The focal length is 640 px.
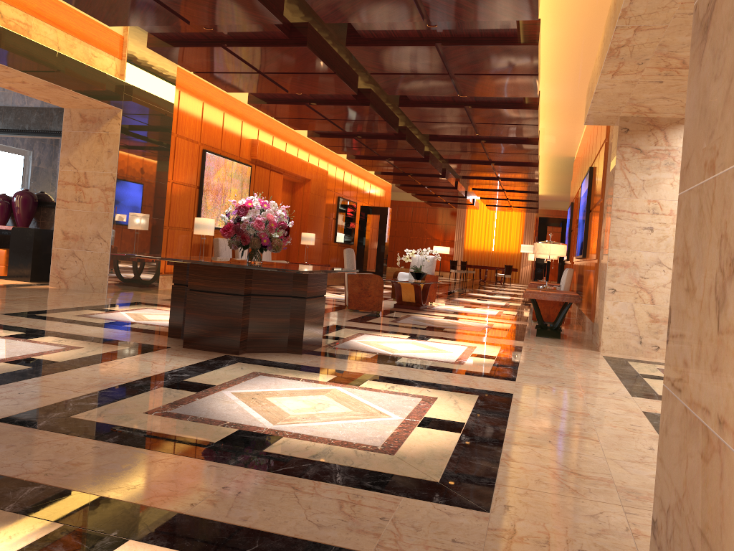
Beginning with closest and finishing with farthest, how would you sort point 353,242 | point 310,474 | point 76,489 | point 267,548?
point 267,548 → point 76,489 → point 310,474 → point 353,242

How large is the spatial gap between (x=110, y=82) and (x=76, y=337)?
5029 mm

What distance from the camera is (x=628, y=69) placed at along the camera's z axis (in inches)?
222

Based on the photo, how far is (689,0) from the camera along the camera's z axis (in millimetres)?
4128

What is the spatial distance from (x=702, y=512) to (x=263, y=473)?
65.8 inches

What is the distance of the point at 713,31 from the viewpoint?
1.72m

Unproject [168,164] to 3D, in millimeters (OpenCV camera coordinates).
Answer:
(-3349, -1437, 10693)

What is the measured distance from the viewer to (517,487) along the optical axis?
2666 mm

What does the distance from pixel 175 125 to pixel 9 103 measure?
3.14 m

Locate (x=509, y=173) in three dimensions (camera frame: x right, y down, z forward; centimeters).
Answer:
(374, -200, 1667)

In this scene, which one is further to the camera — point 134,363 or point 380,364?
point 380,364

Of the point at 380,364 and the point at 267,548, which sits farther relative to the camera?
the point at 380,364

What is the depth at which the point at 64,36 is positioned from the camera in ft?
27.4

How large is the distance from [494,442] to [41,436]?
2.17 metres

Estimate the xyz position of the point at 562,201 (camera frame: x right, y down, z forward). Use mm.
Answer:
(9509, -2375, 30922)

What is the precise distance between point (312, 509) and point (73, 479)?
2.96ft

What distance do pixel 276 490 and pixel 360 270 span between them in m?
19.2

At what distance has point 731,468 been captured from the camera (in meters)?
1.28

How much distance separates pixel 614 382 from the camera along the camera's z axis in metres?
5.43

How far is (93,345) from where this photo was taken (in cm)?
511

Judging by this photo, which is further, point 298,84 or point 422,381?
point 298,84

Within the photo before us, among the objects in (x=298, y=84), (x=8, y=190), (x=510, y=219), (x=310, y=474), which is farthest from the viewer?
(x=510, y=219)

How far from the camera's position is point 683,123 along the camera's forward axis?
23.5ft
